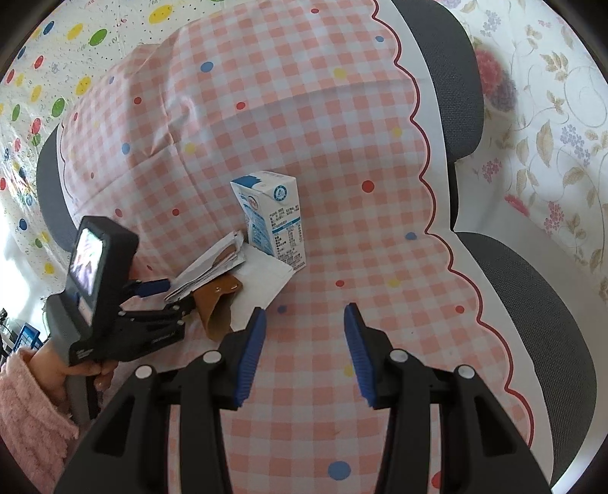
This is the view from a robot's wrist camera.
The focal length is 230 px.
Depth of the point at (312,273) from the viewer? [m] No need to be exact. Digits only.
0.26
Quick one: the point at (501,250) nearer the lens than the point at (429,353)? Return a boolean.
False
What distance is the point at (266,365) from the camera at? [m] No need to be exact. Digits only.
0.18
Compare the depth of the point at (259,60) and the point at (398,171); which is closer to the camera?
point at (259,60)
